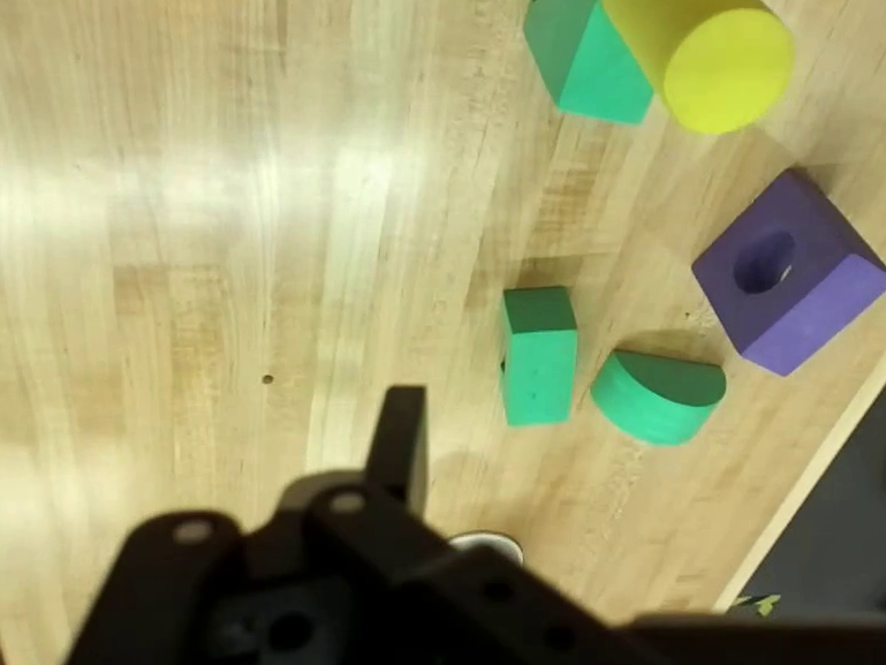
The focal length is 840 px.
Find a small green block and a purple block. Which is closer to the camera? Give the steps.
Small green block: at (537, 369), depth ≈ 46.5 cm
Purple block: at (794, 274), depth ≈ 41.8 cm
Comparison: 41.8 < 46.5
Answer: purple block
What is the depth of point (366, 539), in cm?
10.6
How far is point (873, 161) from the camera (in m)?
0.458
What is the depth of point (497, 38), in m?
0.378
